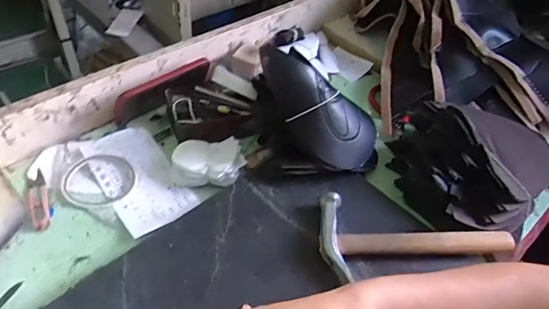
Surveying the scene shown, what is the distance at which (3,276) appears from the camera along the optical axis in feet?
1.554

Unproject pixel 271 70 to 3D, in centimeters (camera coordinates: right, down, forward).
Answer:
(-0.4, -10.4, 52.0)

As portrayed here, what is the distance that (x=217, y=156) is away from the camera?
0.589 meters

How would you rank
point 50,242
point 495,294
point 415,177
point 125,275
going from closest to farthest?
point 495,294 → point 125,275 → point 50,242 → point 415,177

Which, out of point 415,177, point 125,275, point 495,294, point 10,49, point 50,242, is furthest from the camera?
point 10,49

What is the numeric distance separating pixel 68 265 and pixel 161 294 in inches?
4.90

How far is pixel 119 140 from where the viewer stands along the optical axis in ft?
2.001

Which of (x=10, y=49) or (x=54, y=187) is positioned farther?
(x=10, y=49)

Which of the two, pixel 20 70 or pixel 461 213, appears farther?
pixel 20 70

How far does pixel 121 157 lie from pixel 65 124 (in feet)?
0.317

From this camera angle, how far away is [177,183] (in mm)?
577

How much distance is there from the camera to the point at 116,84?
611mm

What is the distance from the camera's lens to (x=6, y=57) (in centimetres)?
160.1

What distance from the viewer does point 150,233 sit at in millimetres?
513

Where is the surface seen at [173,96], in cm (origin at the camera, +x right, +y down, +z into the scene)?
(-15.4, -8.9, 64.5)

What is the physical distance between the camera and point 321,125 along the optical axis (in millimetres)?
555

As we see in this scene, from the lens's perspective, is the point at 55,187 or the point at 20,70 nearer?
the point at 55,187

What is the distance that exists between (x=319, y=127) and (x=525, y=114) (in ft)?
1.217

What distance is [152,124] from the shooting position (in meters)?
0.650

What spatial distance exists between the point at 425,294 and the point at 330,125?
0.883ft

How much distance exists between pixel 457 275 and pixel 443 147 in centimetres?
24.0

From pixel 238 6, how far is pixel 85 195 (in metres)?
1.659

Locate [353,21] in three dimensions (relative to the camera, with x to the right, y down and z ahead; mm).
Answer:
(162, -274, 864)
